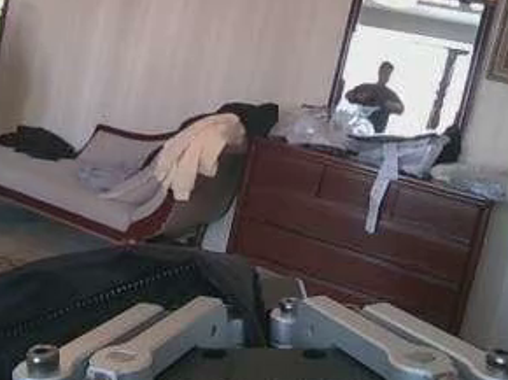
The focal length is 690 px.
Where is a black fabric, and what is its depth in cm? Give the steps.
Location: (34, 142)
Endpoints: (6, 135), (75, 152)
Apparent span = sqrt((75 - 6)**2 + (152 - 135)**2) = 71 px
Physical span ~ 46.9 cm
Depth = focal length * physical span / apparent span = 690 * 46.9 / 71 = 455.8 cm
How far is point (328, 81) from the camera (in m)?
3.780
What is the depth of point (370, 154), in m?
3.229
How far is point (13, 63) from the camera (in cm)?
475.7
